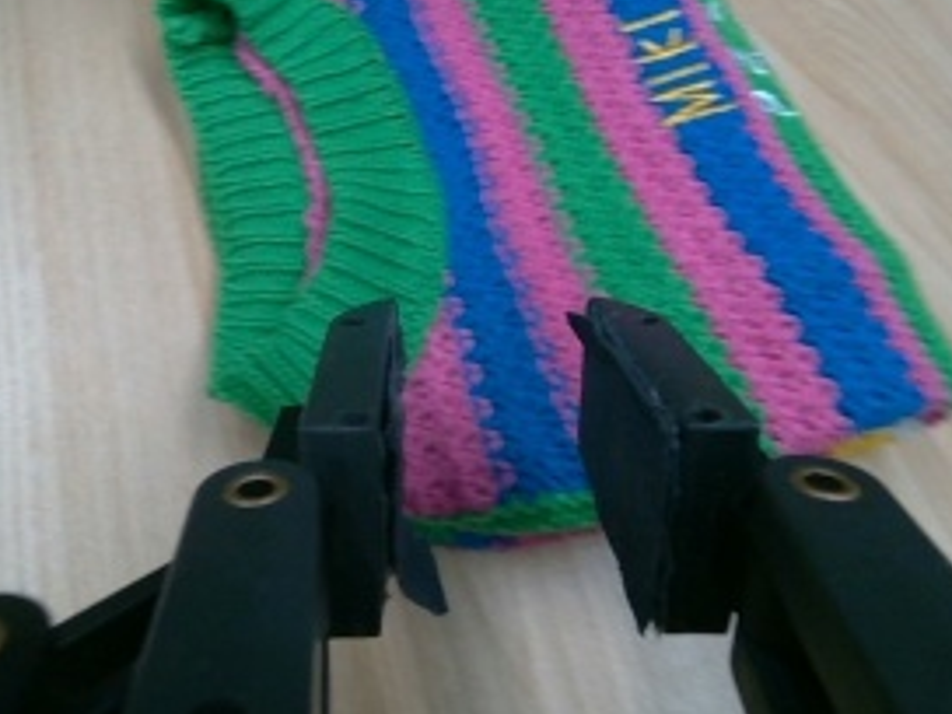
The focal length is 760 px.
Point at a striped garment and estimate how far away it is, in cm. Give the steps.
Pixel: (505, 141)
Edges: (221, 278), (789, 102)
Apparent size = sqrt((789 - 221)**2 + (278 - 102)**2) = 595 px
True size ~ 12.9 cm
Distance = focal length * true size / apparent size = 760 * 12.9 / 595 = 16.5 cm
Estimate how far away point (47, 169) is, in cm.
15.9
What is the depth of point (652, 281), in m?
0.151
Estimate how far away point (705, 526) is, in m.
0.074
